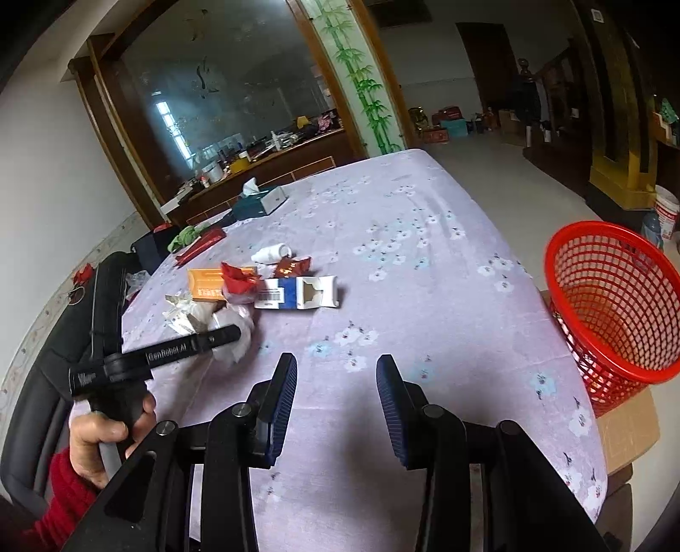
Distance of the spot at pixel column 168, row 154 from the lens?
1.303 m

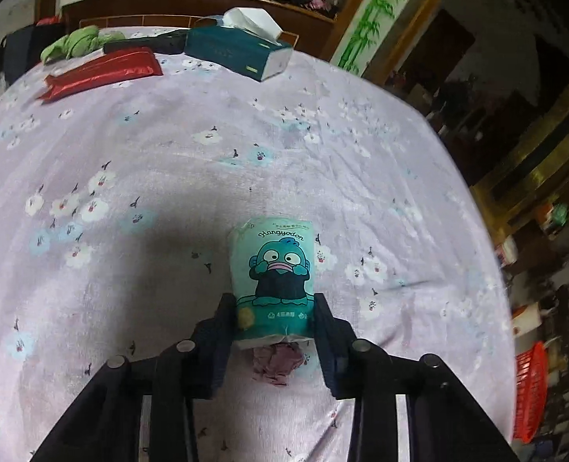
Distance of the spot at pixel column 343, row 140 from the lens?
0.271 m

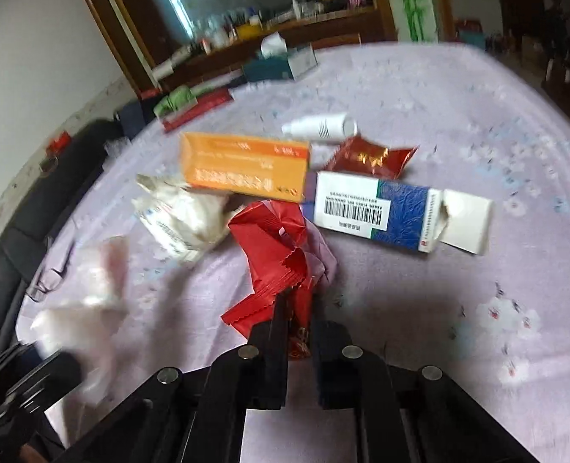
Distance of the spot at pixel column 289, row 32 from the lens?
0.833 m

